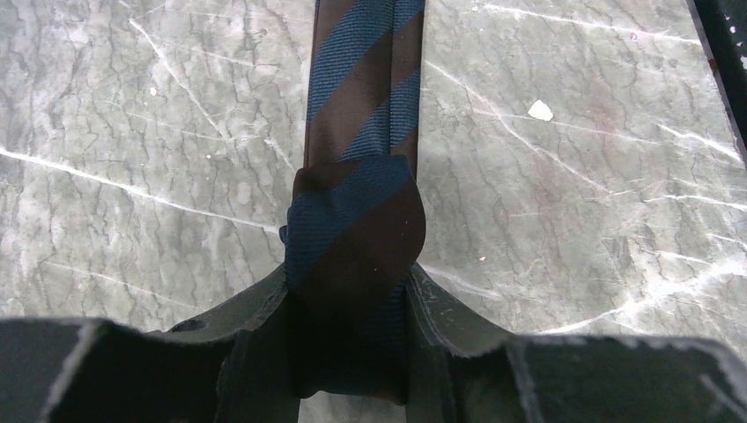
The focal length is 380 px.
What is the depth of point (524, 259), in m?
0.150
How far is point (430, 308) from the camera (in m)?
0.087
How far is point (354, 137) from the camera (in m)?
0.160
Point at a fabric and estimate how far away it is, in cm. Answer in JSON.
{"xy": [353, 233], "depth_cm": 11.4}
